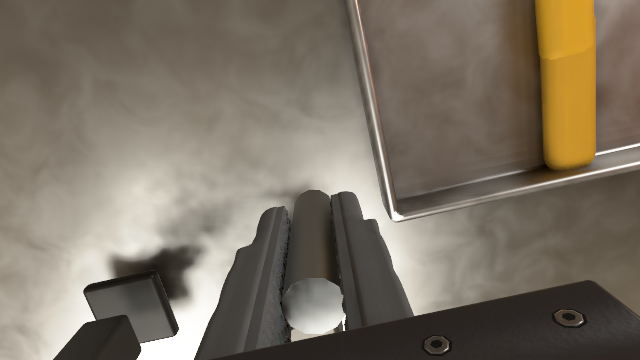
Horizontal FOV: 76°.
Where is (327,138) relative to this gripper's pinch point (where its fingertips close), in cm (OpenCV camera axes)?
(1.2, -7.1, 31.4)

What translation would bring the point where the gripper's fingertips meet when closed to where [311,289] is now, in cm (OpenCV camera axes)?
(0.0, 1.3, -6.3)

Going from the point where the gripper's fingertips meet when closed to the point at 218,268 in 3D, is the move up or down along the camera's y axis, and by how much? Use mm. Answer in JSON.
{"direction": "down", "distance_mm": 99}

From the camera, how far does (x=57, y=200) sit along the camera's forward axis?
1.693 feet

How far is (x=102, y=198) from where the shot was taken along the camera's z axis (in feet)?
1.69

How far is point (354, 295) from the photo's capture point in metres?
0.10

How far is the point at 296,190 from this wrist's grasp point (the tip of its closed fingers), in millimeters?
334

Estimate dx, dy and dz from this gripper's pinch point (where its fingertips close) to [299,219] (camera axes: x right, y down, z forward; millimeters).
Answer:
(-6, -3, -15)

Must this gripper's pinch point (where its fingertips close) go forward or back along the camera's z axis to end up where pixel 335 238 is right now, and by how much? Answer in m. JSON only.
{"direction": "back", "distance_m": 0.043}

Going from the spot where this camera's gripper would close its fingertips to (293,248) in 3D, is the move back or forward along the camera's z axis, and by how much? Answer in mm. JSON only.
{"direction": "back", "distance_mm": 38}

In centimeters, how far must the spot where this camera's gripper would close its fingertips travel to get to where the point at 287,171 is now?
32.9

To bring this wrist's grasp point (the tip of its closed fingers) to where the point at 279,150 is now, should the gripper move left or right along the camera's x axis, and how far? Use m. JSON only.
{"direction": "left", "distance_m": 0.047}

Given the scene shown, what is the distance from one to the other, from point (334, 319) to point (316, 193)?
0.265ft

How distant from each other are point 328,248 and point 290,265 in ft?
0.05

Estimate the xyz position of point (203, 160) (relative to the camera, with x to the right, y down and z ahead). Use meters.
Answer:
(-0.144, -0.024, 0.504)

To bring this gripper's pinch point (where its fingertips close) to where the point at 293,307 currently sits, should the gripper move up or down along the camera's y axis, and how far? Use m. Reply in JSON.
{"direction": "down", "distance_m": 0.019}

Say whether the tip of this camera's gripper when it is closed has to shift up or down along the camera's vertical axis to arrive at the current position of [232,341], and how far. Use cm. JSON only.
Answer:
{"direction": "down", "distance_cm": 1.7}

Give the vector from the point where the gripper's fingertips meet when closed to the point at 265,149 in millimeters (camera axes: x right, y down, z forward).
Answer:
(-64, -57, 317)

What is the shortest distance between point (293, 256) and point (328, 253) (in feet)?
0.04

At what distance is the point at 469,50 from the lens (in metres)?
0.46
